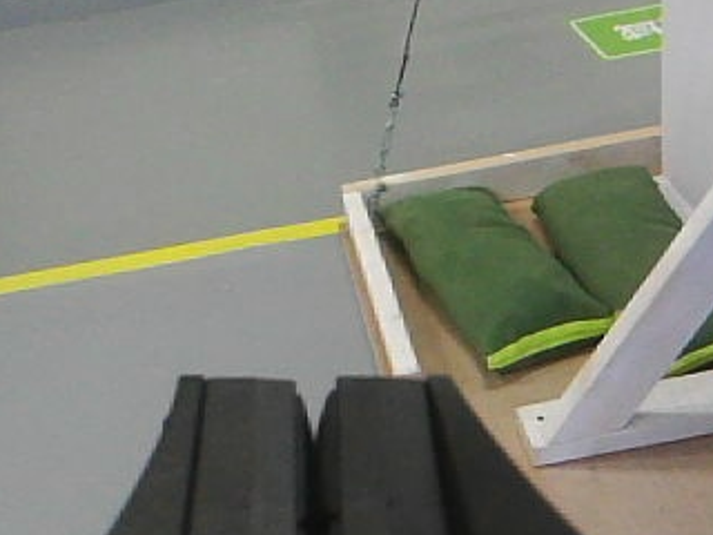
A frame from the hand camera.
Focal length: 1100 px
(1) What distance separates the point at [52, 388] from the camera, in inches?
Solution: It's 65.6 in away.
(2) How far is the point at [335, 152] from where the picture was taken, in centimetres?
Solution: Roughly 221.7 cm.
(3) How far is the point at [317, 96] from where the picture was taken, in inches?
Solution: About 96.8 in from the camera.
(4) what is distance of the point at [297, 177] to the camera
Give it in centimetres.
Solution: I'd estimate 214.7 cm.
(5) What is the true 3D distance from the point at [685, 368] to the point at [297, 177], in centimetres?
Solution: ~92.6 cm
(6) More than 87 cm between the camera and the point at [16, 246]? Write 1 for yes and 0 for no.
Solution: 1
